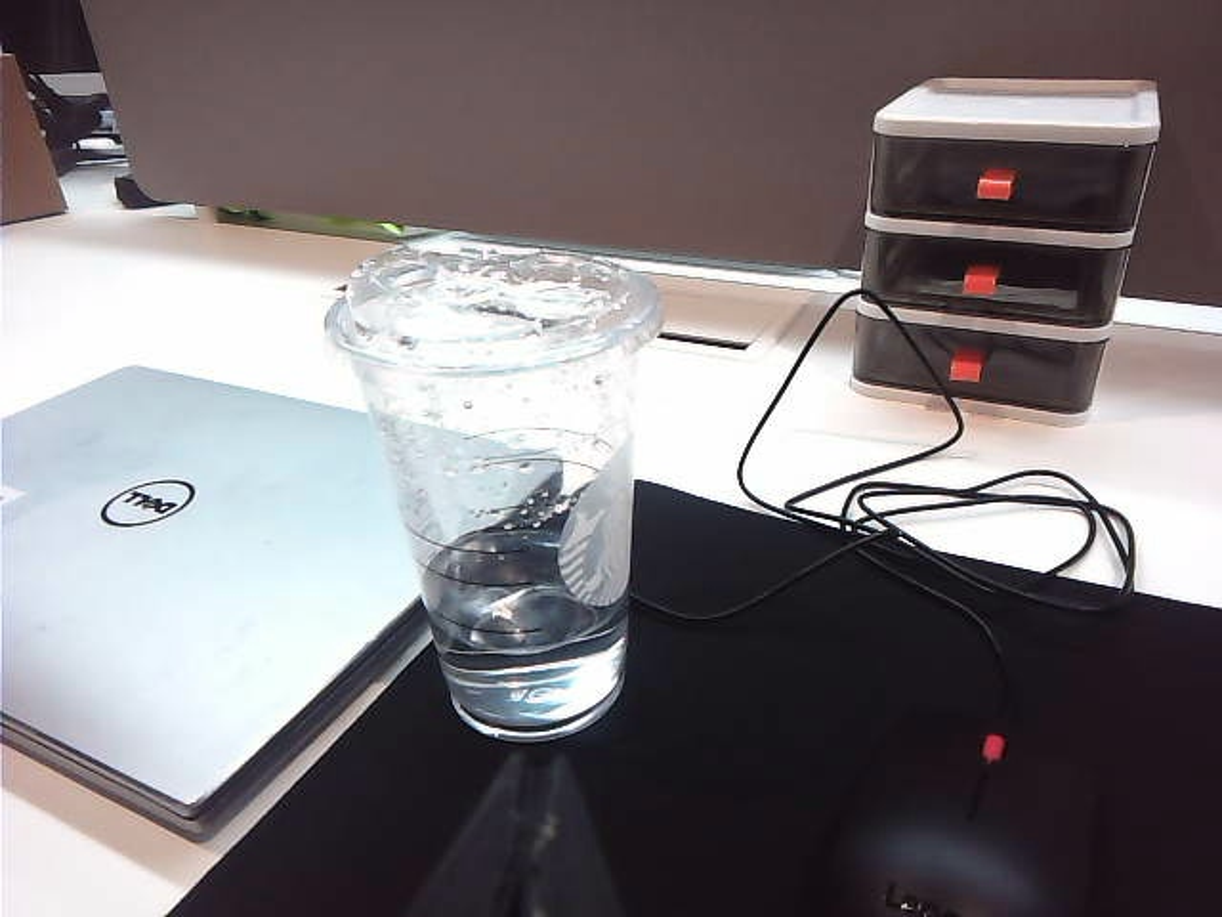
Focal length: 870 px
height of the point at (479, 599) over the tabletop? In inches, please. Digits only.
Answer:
2.6
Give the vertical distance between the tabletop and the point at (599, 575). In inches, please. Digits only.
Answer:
2.6
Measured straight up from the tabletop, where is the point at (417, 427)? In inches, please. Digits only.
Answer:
5.0
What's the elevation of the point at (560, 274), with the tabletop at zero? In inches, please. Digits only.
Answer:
5.9
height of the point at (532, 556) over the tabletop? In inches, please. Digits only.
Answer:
3.2
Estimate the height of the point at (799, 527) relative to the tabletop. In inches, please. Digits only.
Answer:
0.0
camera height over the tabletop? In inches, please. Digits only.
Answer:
9.0
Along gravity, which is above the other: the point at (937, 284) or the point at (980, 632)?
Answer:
point at (937, 284)
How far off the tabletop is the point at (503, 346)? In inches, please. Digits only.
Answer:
5.8
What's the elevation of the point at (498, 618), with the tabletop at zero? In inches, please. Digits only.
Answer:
2.3
